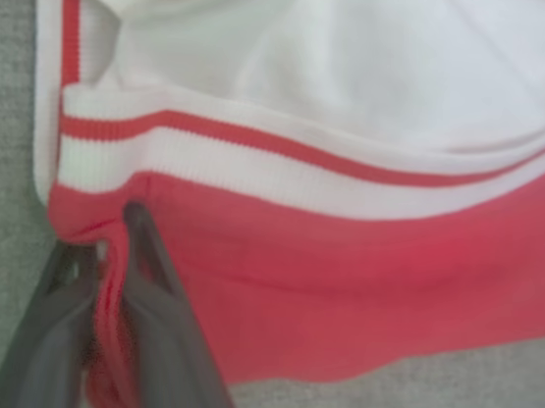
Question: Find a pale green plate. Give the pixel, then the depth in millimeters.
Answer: I can't tell, because I don't see any pale green plate.

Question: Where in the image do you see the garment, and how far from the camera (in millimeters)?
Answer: (390, 287), 130 mm

